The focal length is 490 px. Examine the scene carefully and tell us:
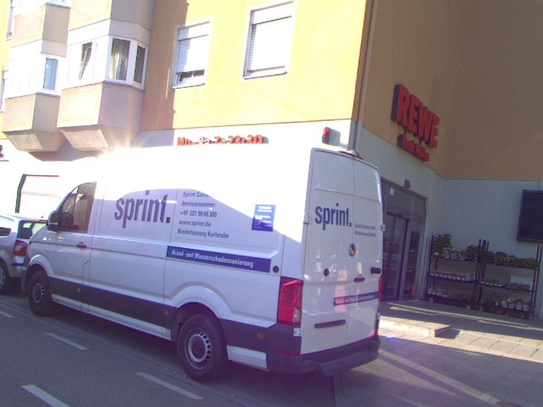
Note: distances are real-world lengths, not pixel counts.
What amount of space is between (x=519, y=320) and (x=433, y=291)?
2468 millimetres

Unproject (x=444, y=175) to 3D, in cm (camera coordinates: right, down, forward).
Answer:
(523, -79, 1518)

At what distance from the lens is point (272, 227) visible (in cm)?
480

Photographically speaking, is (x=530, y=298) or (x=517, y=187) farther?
(x=517, y=187)

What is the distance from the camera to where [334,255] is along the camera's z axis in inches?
194

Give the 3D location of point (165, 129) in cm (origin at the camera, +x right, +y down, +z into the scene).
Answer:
(-288, -191, 1322)

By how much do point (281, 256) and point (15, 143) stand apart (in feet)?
49.6

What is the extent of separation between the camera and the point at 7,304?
806 cm

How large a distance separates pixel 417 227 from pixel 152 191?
37.3 feet

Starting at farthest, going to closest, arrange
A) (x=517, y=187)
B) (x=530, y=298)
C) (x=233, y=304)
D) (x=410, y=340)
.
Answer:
1. (x=517, y=187)
2. (x=530, y=298)
3. (x=410, y=340)
4. (x=233, y=304)

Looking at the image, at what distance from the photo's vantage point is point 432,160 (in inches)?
556

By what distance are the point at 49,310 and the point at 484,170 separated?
40.8ft

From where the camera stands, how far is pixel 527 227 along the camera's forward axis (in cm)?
1368

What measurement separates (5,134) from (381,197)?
49.8ft

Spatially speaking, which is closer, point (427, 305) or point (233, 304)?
point (233, 304)

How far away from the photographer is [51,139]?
15669mm

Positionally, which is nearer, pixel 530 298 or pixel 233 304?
pixel 233 304

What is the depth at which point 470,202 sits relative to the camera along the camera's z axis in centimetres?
1477

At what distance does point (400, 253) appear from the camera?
13.4 meters

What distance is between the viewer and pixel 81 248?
21.4ft

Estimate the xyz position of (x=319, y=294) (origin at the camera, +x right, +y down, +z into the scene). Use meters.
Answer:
(0.47, 0.87, 4.74)

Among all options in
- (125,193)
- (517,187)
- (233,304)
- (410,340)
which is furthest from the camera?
(517,187)

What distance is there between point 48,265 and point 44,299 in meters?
0.53
